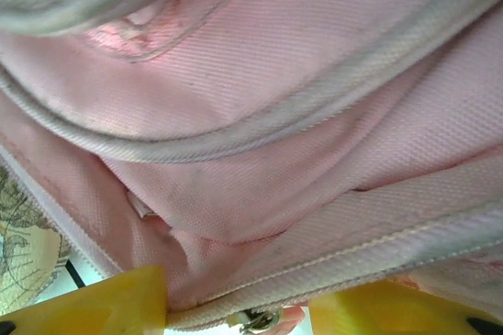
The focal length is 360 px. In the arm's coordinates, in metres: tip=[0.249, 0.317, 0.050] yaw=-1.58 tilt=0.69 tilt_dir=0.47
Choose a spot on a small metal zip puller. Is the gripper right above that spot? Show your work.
Small metal zip puller: pixel (252, 322)
Where the gripper would land: (235, 285)
Error right in the image ≈ 0.008 m
Error up in the image ≈ -0.006 m
Image right, in the arm's axes = (cos(yaw), sin(yaw)) = (cos(-1.58), sin(-1.58)) = (-0.009, -1.000)
Image up, in the arm's axes = (-sin(yaw), cos(yaw)) = (1.000, -0.009)
Move = error right · image right + error up · image up = 0.008 · (-0.009, -1.000) + (-0.006) · (1.000, -0.009) = (-0.006, -0.008) m
Target = tip + move = (0.249, 0.317) + (-0.006, -0.008) = (0.243, 0.309) m
Length of the move = √((-0.006)² + (-0.008)²) = 0.010 m
Lined up (within 0.02 m)? 0.010 < 0.02, so yes
